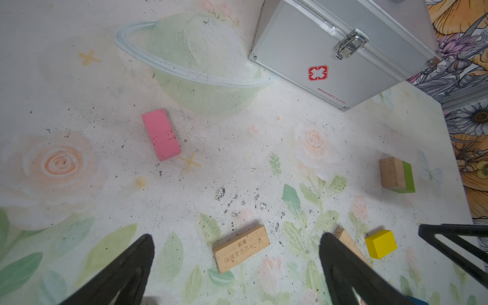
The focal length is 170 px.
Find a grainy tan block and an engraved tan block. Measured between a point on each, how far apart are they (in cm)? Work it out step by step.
Grainy tan block: at (231, 253), depth ≈ 21.6 cm
Engraved tan block: at (394, 181), depth ≈ 35.8 cm
Gap across the image ≈ 33.9 cm
Depth gap = 35.8 − 21.6 = 14.2 cm
Distance = √(gap across the image² + depth gap²) = √(33.9² + 14.2²) = 36.8 cm
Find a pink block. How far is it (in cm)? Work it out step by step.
Pixel: (158, 126)
Edges: (152, 111), (171, 157)
Span in the image = √((171 − 152)² + (157 − 111)²) = 50 px
Physical span ≈ 6.2 cm
Distance = focal length × physical span / span in the image = 170 × 6.2 / 50 = 21.1 cm
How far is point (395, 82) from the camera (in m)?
0.300
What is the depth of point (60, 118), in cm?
20.0
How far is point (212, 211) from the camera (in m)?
0.234
